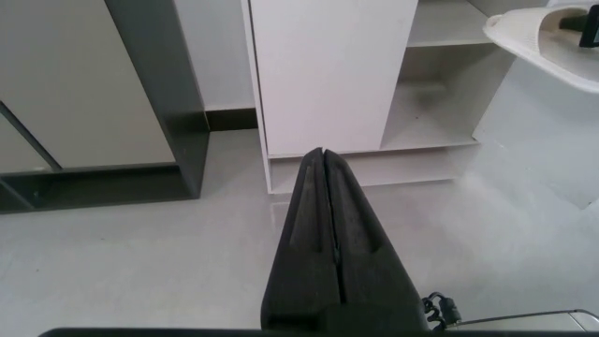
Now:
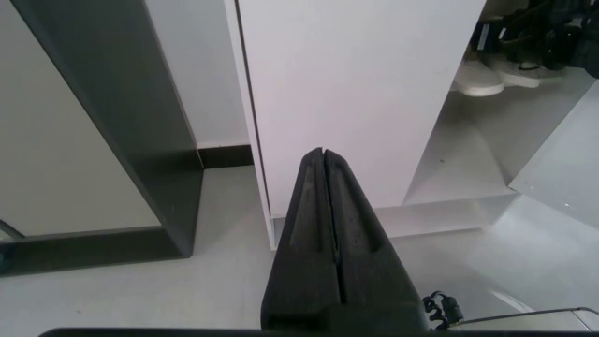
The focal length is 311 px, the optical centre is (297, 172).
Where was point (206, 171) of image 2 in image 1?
[212, 133]
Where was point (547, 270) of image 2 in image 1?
[506, 212]
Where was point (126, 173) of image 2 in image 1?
[152, 108]
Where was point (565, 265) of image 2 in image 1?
[522, 208]
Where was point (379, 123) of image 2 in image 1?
[355, 66]
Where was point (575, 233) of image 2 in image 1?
[532, 184]
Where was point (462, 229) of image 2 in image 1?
[435, 181]
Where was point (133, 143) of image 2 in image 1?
[157, 84]
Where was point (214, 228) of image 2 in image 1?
[219, 178]
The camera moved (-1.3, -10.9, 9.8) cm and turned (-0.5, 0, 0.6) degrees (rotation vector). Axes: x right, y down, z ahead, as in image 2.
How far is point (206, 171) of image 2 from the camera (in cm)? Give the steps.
In image 1: (212, 133)
Lens distortion: small
Without the rotation = (212, 133) rotated by (0.5, 0, -0.6) degrees = (211, 131)
Disparity in y = 131 − 171 = -40 px
Pixels from centre = 131 − 172 = -41 px
Depth = (focal length × move down − pixels from centre × move ahead) ÷ disparity = (311 × (-10.9) − (-41) × 9.8) ÷ (-40) = (-3389.9 − (-401.8)) ÷ (-40) = -2988.1 ÷ (-40) = 74.7 cm
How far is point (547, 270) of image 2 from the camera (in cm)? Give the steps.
In image 1: (506, 212)
Lens distortion: small
Without the rotation = (506, 212) rotated by (0.5, 0, -0.6) degrees = (506, 207)
Disparity in y = 207 − 270 = -63 px
Pixels from centre = 207 − 172 = 35 px
Depth = (focal length × move down − pixels from centre × move ahead) ÷ disparity = (311 × (-10.9) − 35 × 9.8) ÷ (-63) = (-3389.9 − 343) ÷ (-63) = -3732.9 ÷ (-63) = 59.3 cm
